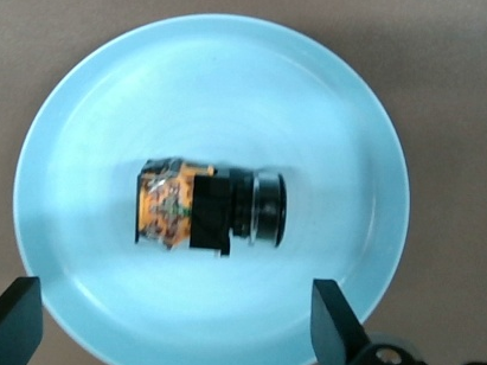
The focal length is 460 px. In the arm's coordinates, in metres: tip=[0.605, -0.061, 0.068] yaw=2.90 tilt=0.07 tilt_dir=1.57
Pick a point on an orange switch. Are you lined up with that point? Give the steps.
Orange switch: pixel (207, 210)
Spot straight below the gripper: (180, 253)
Offset right in the image ≈ 0.012 m
Offset up in the image ≈ 0.021 m
Image right, in the arm's axes = (cos(yaw), sin(yaw)) = (cos(2.90), sin(2.90)) = (-0.971, 0.239)
Image up, in the arm's axes = (-sin(yaw), cos(yaw)) = (-0.239, -0.971)
Move = offset right · image right + offset up · image up = 0.012 · (-0.971, 0.239) + 0.021 · (-0.239, -0.971) = (-0.017, -0.018) m
New position = tip + move = (0.605, -0.061) + (-0.017, -0.018) = (0.588, -0.079) m
Length of the move = √((-0.017)² + (-0.018)²) = 0.025 m
Lined up (within 0.02 m)? 0.025 ≥ 0.02, so no
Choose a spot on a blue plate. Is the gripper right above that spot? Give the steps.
Blue plate: pixel (296, 90)
Spot straight below the gripper: (180, 253)
Offset right in the image ≈ 0.056 m
Offset up in the image ≈ 0.071 m
Image right, in the arm's axes = (cos(yaw), sin(yaw)) = (cos(2.90), sin(2.90)) = (-0.971, 0.239)
Image up, in the arm's axes = (-sin(yaw), cos(yaw)) = (-0.239, -0.971)
Move = offset right · image right + offset up · image up = 0.056 · (-0.971, 0.239) + 0.071 · (-0.239, -0.971) = (-0.071, -0.056) m
New position = tip + move = (0.605, -0.061) + (-0.071, -0.056) = (0.534, -0.117) m
Length of the move = √((-0.071)² + (-0.056)²) = 0.090 m
Lined up (within 0.02 m)? 0.090 ≥ 0.02, so no
